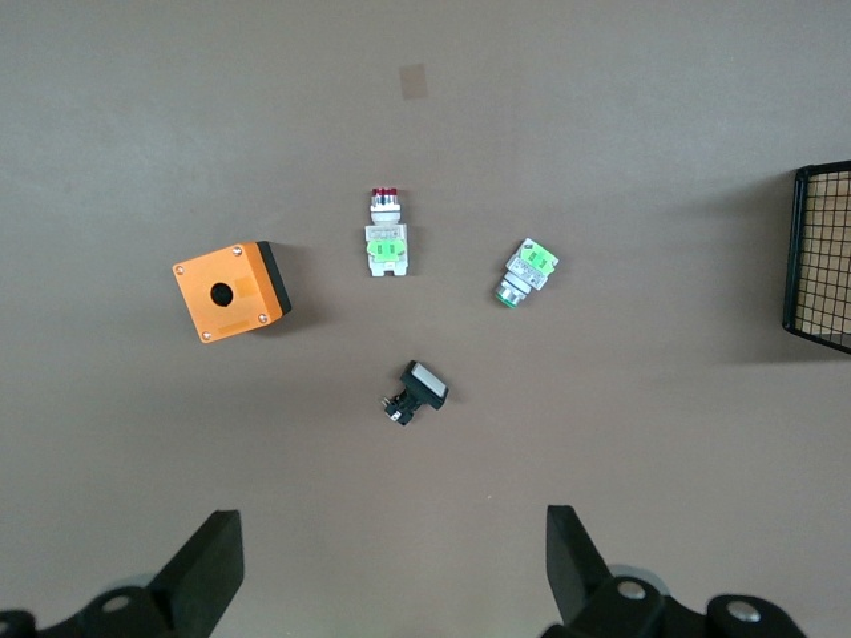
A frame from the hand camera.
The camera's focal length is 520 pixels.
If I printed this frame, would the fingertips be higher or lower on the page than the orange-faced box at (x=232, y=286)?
lower
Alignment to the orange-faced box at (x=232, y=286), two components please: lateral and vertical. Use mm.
left by 168 and up by 70
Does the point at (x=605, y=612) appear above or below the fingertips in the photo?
below
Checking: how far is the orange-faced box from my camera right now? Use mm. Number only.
462
